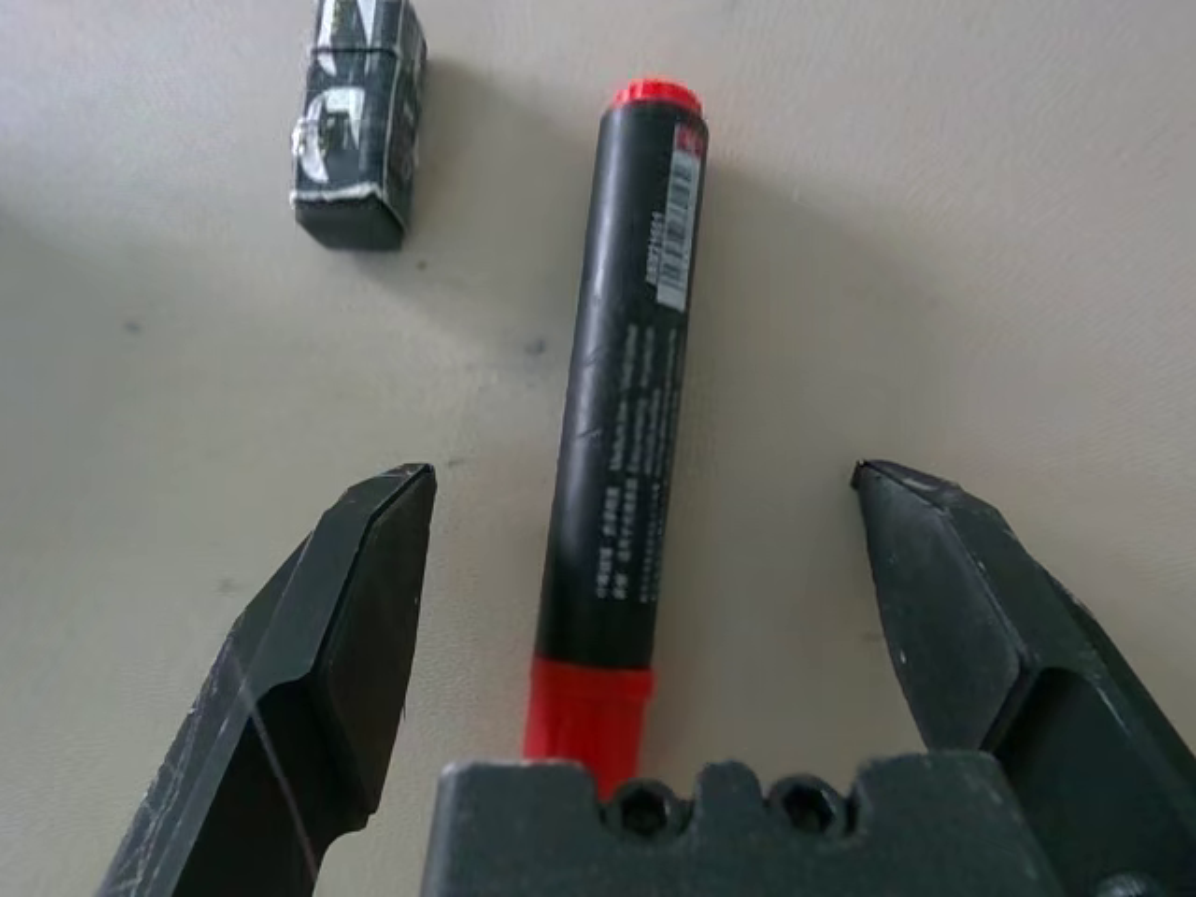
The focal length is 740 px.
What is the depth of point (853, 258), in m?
0.118
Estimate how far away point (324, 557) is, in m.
0.086
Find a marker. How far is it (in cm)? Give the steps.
Location: (628, 376)
Opposite edges: (560, 429), (675, 443)
Apparent size = sqrt((675 - 560)^2 + (443 - 429)^2) = 116 px
Real size: about 1.7 cm
Depth = focal length * real size / apparent size = 740 * 1.7 / 116 = 10.8 cm
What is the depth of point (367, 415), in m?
0.119
